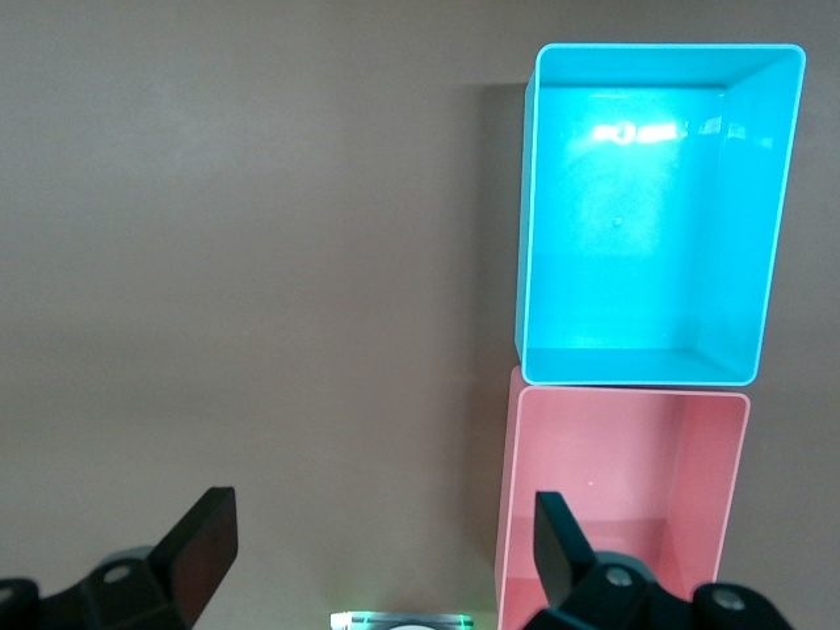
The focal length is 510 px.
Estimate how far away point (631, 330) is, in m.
0.609
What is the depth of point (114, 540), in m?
0.677
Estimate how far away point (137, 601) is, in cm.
9.8
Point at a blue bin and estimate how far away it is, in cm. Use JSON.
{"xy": [658, 151], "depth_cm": 56.5}
